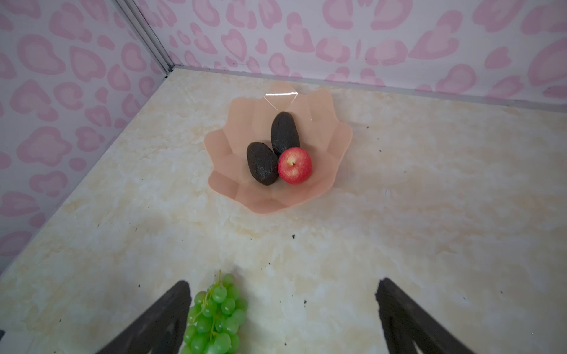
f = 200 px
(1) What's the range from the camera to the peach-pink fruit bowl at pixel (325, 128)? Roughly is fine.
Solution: 357 mm
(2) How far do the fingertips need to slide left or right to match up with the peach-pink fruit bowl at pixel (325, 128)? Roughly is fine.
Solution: right 82 mm
